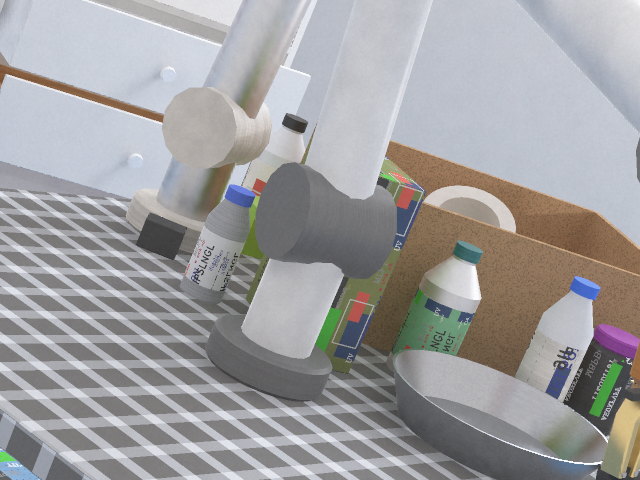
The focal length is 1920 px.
What's the distance to the block seen at (161, 236) from the camera position?

2.10 m

What's the distance to the bottle seen at (560, 341) from the camera position?

2.03 m

What's the distance to the pan seen at (495, 415) from the camera position?

2.02 m

What's the distance to the jar seen at (603, 376) from the camera position?

2.08 m

What's the distance to pixel (248, 271) from the camera position?

2.19 m

What's the distance to pixel (566, 295) from the camera position?

2.04 m

What depth does the camera see pixel (477, 445) at?

1.82 m

Pixel (211, 120) — depth?

2.12 m

